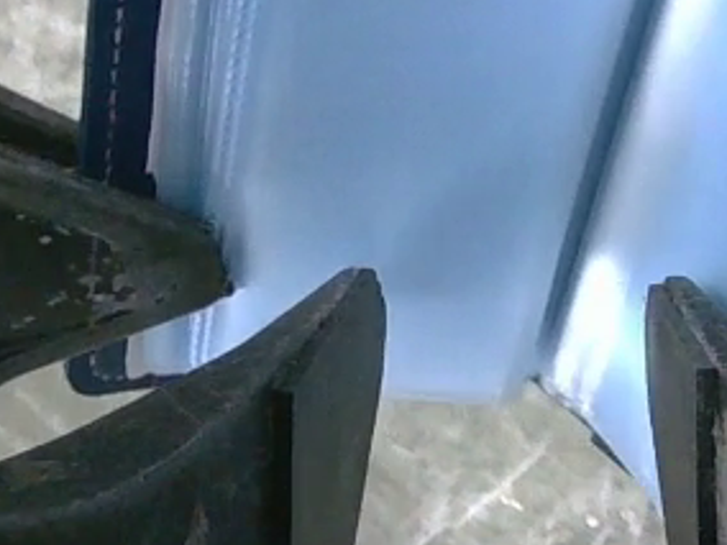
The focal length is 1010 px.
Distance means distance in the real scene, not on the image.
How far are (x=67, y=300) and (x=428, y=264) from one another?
50 mm

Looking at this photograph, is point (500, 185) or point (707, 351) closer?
point (707, 351)

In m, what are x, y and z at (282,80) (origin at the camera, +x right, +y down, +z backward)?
(-0.011, -0.026, -0.137)

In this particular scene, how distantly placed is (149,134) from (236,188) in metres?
0.014

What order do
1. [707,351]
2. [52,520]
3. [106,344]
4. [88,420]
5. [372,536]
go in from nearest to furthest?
[52,520] → [707,351] → [106,344] → [372,536] → [88,420]

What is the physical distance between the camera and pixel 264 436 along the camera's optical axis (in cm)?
9.9

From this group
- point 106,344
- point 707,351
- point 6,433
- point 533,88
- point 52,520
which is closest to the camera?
point 52,520

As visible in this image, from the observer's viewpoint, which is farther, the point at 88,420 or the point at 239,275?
the point at 88,420

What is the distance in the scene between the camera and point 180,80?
13.8cm

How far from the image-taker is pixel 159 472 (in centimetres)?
8.4

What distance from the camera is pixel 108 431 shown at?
0.097m

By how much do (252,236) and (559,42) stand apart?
0.173 feet

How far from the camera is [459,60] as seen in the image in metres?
0.136

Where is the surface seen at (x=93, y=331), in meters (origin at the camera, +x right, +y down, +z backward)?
(-0.037, 0.008, -0.152)

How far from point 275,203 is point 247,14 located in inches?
1.13

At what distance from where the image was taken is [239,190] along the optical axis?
147 millimetres

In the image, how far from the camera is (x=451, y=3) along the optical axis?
5.20 inches

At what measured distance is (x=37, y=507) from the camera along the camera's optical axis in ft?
0.244

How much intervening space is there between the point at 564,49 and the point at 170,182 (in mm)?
58

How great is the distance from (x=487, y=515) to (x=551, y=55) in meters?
0.109

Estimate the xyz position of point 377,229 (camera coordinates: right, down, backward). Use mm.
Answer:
(2, -7, -151)

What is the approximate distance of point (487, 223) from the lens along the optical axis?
5.84 inches

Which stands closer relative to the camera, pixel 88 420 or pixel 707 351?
pixel 707 351
